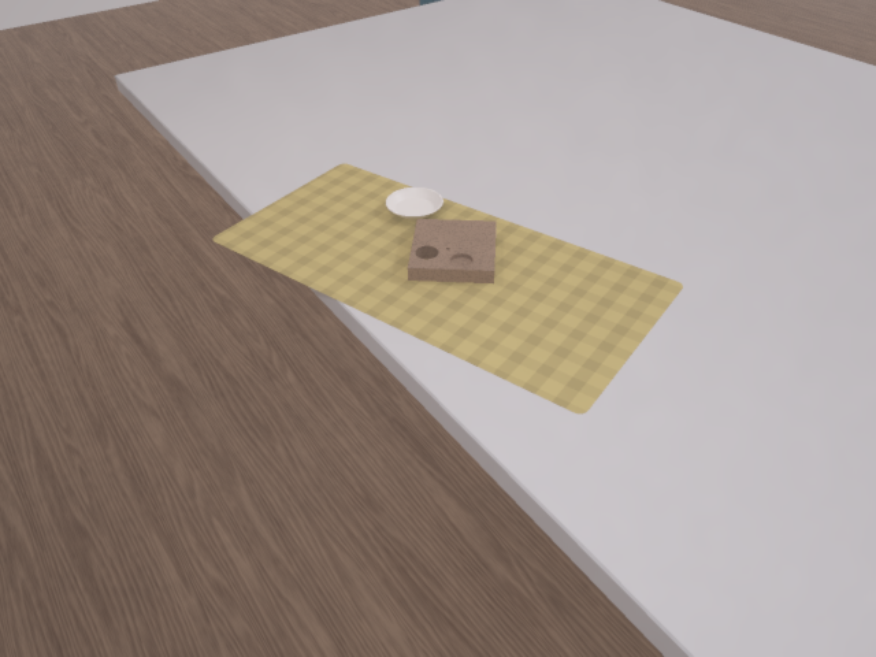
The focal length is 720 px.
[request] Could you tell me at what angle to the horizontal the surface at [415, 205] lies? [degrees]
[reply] 0°
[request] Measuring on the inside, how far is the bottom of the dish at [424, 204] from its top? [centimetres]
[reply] 1.0 cm
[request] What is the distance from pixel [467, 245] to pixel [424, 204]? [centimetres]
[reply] 13.1 cm
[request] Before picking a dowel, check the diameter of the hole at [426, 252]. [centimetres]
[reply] 2.7 cm
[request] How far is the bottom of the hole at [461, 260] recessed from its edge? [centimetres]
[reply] 0.5 cm
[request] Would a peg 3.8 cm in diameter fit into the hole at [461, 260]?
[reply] no
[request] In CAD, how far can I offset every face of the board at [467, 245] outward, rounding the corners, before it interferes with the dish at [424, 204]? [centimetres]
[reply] 1.3 cm
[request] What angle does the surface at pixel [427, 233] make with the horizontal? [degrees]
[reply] 0°
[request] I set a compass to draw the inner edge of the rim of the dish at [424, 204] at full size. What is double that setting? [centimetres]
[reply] 6.9 cm
